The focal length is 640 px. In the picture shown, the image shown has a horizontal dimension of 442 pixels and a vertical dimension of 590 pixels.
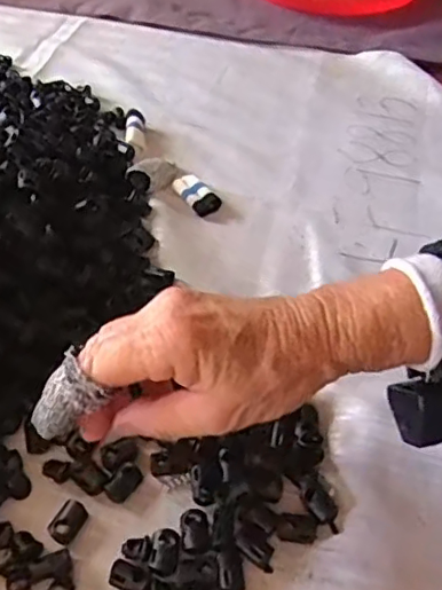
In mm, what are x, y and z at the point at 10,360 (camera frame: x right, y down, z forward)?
(-121, 37, 372)

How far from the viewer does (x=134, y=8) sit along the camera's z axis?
0.694 metres

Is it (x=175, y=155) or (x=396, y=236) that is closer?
(x=396, y=236)

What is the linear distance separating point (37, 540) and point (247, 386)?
0.143 metres

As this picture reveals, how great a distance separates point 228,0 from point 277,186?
30.2cm

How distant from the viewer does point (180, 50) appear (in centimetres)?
64.5

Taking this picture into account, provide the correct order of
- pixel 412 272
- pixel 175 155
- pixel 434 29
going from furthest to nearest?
pixel 434 29, pixel 175 155, pixel 412 272

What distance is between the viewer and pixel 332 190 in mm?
503

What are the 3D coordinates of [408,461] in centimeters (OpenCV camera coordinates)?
(10.2, 9.0, 35.2)

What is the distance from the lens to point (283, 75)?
612 mm

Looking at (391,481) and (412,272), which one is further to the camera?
(391,481)

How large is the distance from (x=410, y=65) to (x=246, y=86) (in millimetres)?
156

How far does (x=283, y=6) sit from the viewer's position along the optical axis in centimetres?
69.8

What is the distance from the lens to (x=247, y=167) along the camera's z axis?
52.4 centimetres

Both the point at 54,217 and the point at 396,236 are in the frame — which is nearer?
the point at 54,217

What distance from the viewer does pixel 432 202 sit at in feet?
1.608

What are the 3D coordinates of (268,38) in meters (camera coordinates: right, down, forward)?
(0.050, -0.269, 0.655)

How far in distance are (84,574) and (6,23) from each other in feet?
1.943

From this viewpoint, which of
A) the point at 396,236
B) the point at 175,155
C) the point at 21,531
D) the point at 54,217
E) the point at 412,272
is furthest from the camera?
the point at 175,155

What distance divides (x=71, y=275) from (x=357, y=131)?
29.3 centimetres

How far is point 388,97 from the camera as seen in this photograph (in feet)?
1.897

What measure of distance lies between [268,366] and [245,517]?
0.104 m

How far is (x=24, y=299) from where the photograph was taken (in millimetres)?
381
